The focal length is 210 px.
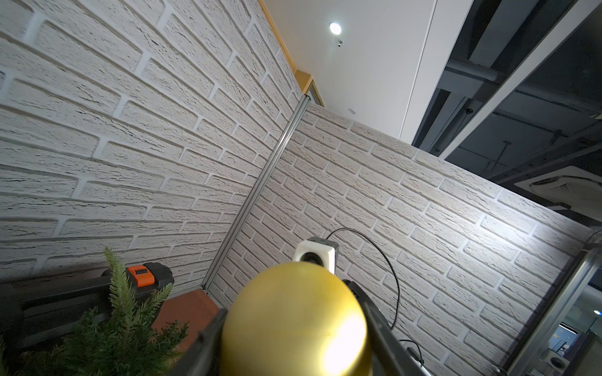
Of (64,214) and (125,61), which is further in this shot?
(64,214)

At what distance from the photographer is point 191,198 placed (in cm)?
70.5

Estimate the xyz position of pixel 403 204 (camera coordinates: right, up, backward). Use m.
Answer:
(0.389, -0.036, -0.767)

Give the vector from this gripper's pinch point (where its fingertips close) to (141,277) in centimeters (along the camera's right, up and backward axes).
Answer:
(-32.6, -11.3, -34.9)

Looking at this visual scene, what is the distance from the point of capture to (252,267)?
0.95 metres

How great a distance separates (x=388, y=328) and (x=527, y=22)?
270.7 cm

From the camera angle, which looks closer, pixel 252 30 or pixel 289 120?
pixel 252 30

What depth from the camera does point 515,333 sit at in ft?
2.08

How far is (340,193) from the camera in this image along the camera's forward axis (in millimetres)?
850

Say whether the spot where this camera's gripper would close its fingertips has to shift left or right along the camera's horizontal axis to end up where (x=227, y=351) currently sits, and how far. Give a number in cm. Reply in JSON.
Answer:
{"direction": "left", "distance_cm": 2.5}

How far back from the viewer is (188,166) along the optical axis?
24.86 inches

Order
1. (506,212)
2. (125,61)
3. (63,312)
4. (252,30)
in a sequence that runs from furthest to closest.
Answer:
(506,212) > (252,30) > (125,61) > (63,312)

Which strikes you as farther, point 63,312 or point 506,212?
point 506,212

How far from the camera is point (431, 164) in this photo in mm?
747

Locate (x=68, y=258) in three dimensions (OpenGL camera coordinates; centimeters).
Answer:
(-52.9, -14.0, -48.9)

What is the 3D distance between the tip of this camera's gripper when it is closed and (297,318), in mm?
22

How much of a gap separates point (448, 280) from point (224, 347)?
2.781 feet

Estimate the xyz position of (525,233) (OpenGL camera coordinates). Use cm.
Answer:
(69.8, -11.2, -64.3)

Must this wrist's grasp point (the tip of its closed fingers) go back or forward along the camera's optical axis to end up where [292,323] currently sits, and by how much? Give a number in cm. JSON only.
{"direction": "back", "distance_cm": 2.1}

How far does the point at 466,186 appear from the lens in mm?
705

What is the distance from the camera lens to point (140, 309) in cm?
29.6

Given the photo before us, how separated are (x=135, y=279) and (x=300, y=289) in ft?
1.63

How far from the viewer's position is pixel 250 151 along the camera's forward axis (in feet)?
2.71

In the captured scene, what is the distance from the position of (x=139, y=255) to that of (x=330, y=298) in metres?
0.77

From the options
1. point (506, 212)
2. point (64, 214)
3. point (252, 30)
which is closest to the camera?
point (64, 214)

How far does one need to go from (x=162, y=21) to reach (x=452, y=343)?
111.8cm

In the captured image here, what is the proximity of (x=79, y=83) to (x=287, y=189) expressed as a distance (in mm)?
681
